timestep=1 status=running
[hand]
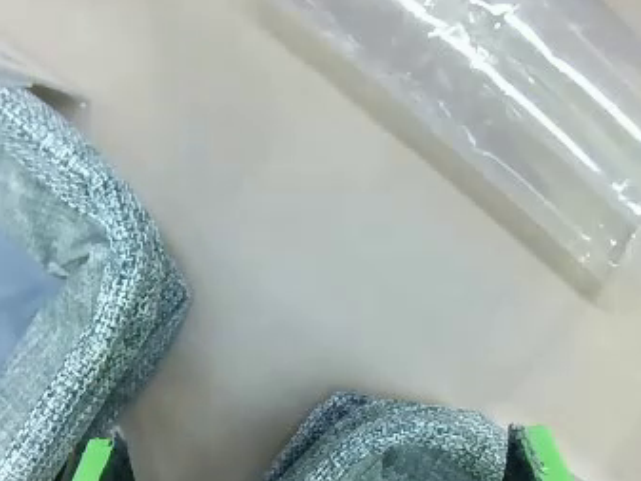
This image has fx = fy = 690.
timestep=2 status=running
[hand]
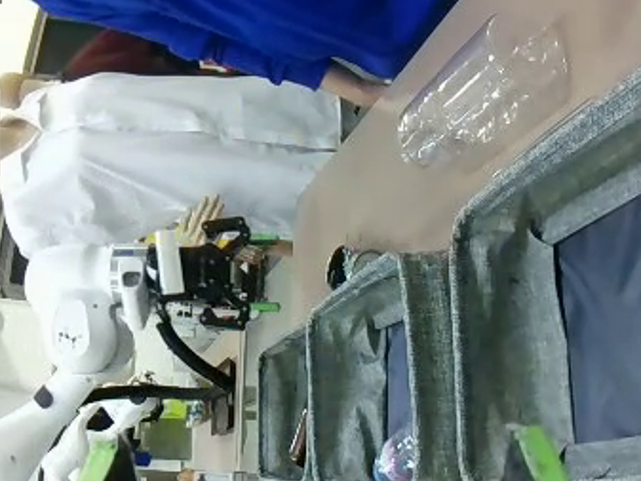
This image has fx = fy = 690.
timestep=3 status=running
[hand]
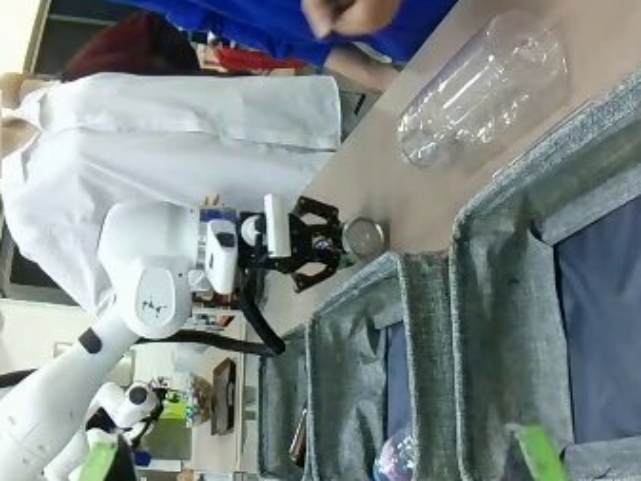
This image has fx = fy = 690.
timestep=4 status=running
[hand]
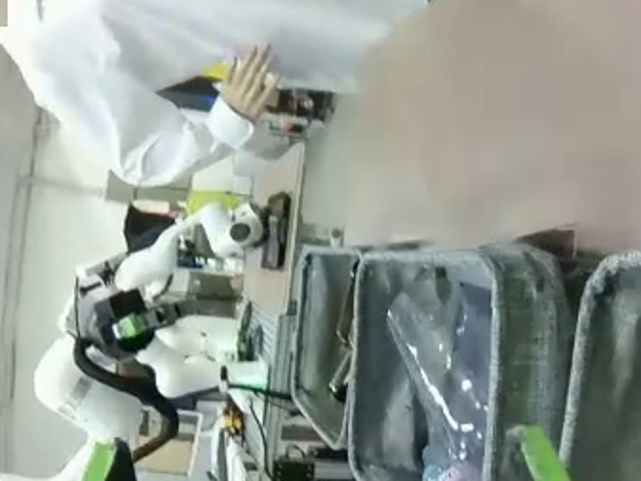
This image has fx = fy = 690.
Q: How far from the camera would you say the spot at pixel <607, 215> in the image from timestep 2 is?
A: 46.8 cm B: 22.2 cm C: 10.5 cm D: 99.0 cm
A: A: 46.8 cm
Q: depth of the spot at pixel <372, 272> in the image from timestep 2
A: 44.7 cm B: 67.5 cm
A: B: 67.5 cm
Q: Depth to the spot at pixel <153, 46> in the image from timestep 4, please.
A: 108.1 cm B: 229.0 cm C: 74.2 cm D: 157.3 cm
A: A: 108.1 cm
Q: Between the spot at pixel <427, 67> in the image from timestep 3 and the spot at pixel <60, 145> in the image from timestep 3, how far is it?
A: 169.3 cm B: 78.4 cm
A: B: 78.4 cm
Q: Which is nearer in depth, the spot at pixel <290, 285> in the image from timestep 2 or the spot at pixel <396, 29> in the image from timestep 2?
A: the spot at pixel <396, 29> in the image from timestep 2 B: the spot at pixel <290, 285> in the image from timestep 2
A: A: the spot at pixel <396, 29> in the image from timestep 2
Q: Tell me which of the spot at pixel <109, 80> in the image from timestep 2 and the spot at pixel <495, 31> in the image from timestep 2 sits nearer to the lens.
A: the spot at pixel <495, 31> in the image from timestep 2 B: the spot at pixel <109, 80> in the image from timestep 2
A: A: the spot at pixel <495, 31> in the image from timestep 2
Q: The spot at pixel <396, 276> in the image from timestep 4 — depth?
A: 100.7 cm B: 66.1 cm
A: B: 66.1 cm
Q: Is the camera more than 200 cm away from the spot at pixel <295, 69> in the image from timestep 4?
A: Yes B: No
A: B: No
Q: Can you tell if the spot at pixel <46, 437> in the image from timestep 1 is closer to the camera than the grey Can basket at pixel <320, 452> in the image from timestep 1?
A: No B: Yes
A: B: Yes
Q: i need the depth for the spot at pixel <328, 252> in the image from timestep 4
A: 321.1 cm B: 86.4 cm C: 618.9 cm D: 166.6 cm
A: B: 86.4 cm
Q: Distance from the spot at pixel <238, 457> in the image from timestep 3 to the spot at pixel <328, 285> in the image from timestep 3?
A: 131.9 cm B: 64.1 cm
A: A: 131.9 cm
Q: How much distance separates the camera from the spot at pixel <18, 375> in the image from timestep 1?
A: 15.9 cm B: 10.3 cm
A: A: 15.9 cm
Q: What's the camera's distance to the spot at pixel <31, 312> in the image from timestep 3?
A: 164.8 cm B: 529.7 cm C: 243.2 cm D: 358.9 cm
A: B: 529.7 cm
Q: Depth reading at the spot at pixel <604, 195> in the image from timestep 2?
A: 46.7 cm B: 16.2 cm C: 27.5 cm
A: A: 46.7 cm
